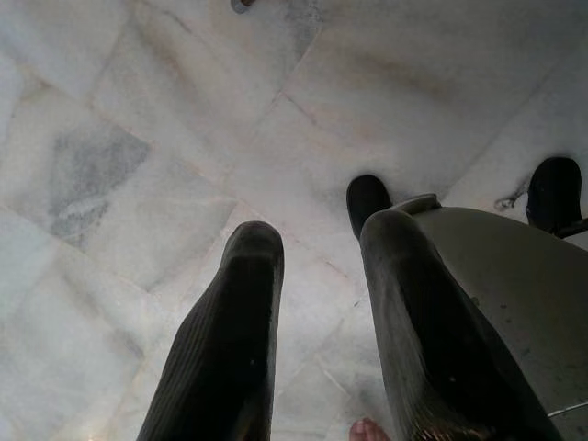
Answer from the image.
**What depth does the camera see the pale tiled floor at pixel (138, 138) at, in centimetres? Format: JSON**
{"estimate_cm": 64.2}

**What's the distance from my viewpoint to the spot at pixel (48, 168), in centimetres? Format: JSON**
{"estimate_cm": 67.1}

**The spot at pixel (91, 243) is how far from the camera, in centimetres? Format: JSON**
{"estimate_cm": 68.4}

**Estimate depth: the spot at pixel (176, 94). (Unit: centimetres) Format: JSON**
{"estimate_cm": 62.5}

**How far does the spot at pixel (17, 112) lie from the point of view of this shot, in centimetres? Format: JSON**
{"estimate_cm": 66.7}

**Would you say the spot at pixel (428, 117) sits under 100 centimetres away from the camera? Format: JSON**
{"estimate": true}

